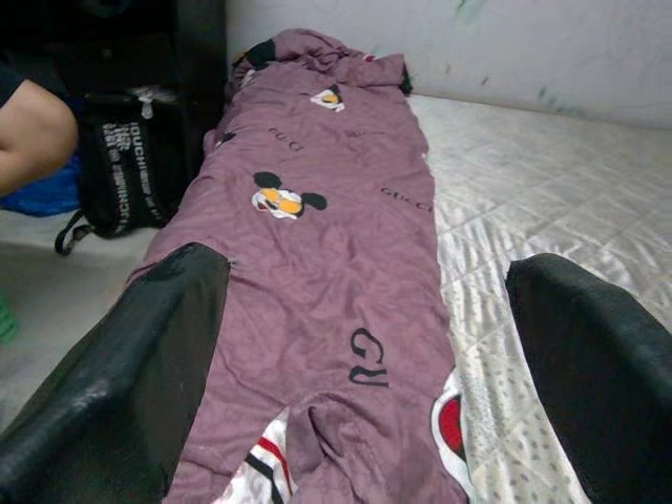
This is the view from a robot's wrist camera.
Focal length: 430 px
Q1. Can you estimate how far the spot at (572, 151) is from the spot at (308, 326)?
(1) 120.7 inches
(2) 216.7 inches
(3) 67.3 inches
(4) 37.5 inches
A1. 4

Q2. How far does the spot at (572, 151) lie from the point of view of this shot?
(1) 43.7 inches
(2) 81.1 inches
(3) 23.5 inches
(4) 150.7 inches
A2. 1

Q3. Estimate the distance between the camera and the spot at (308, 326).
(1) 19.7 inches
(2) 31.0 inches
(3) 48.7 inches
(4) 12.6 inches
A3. 1

